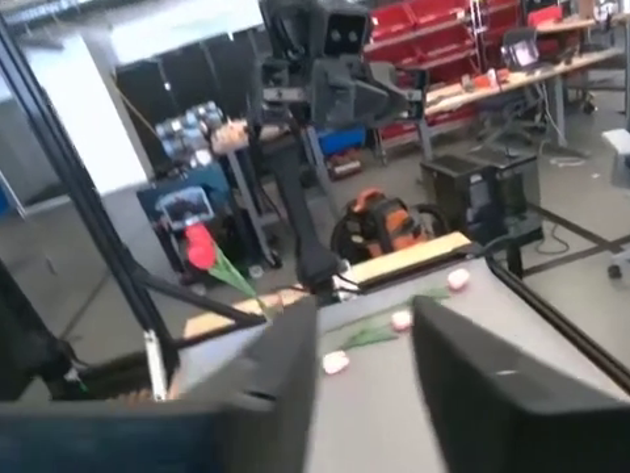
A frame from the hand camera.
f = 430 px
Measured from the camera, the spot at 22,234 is 3.98 m away.
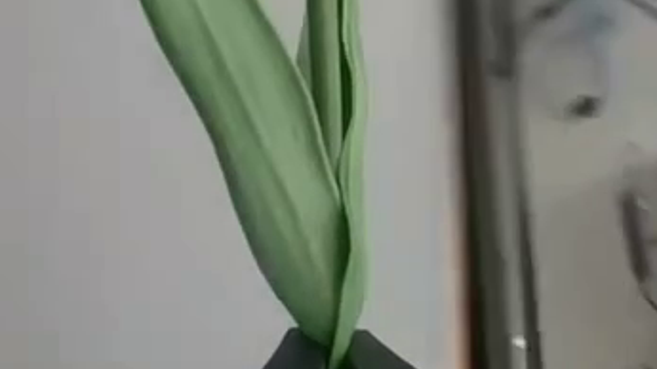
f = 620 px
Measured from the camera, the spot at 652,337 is 1.99 m away.
